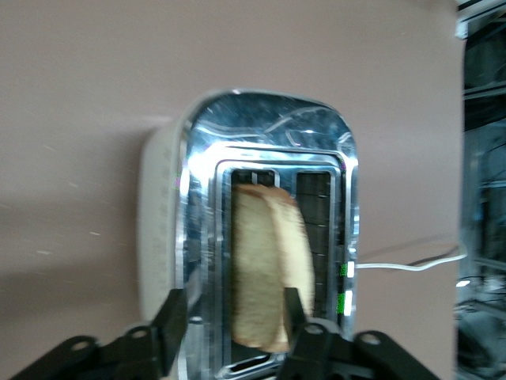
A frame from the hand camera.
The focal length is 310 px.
Looking at the image, how far left or right of the fingertips is the toaster at x=287, y=142? Measure in centimeters. Answer: Right by 3.4 centimeters.
Measure the sideways offset of the bread at x=271, y=252 from the jaws. Measure in centimeters. Answer: Right by 2.2 centimeters.
Find how much the toaster at x=287, y=142 is above or below the end effector axis, per the wrist camera. Measure in centimeters. Answer: Up by 8.8 centimeters.
In the eye-in-hand camera, how far vertically is the bread at x=271, y=252 from the gripper's approach line? Measure in centimeters. Answer: Up by 1.6 centimeters.
Report the distance the bread at x=271, y=252 lies ahead of the fingertips along the gripper's heading. Measure in centimeters. Answer: 3.7 centimeters.
